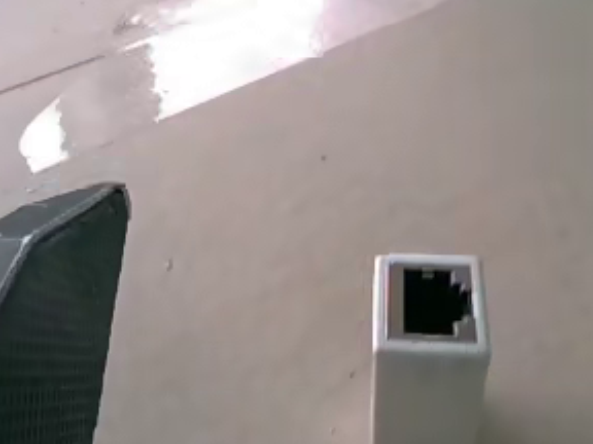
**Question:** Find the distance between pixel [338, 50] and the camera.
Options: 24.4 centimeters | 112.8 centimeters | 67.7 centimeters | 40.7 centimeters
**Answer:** 24.4 centimeters

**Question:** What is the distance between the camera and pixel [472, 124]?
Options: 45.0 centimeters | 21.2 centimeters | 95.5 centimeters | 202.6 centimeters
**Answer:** 21.2 centimeters

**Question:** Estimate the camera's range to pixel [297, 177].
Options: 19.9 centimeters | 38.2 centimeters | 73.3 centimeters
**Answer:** 19.9 centimeters

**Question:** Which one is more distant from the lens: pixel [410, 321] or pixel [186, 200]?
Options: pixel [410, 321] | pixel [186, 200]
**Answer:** pixel [186, 200]

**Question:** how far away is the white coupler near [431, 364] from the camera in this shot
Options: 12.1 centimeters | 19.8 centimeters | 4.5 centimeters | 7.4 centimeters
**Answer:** 12.1 centimeters

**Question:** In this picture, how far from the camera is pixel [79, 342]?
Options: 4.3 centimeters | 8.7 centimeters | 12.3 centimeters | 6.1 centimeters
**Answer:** 8.7 centimeters

